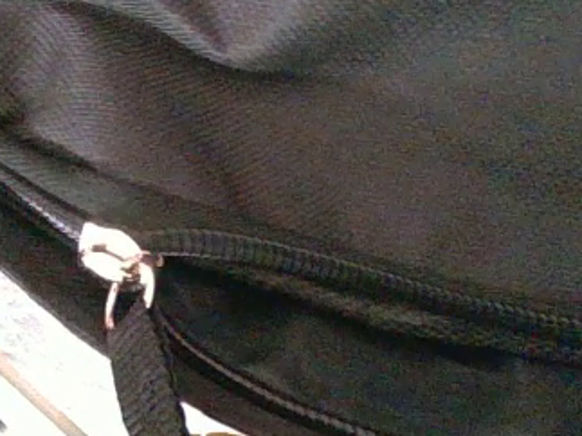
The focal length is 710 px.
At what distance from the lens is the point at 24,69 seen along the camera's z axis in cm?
11.6

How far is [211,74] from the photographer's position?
0.120 m

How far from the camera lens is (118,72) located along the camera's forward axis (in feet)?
0.382

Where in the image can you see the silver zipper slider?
(110, 256)

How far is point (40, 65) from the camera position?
0.380 feet

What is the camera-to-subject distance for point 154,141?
4.67 inches

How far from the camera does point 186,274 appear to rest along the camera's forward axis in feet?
0.363

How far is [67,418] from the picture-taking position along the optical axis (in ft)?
0.935

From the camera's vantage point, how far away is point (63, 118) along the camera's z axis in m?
0.117
